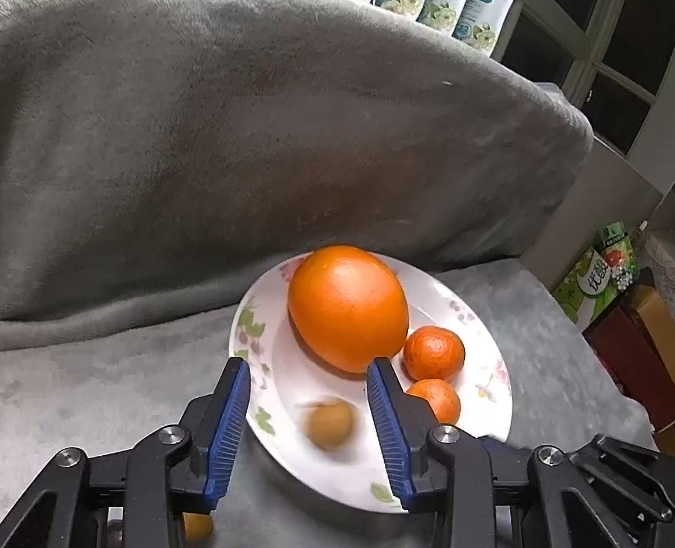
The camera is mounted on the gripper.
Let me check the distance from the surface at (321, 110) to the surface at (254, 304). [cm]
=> 11.3 cm
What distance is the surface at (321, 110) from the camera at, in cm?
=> 16.2 cm
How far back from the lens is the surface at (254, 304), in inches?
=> 7.9 in
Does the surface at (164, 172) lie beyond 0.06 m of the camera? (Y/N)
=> Y
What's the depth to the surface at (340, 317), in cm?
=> 18.2 cm
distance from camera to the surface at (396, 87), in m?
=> 0.174 m
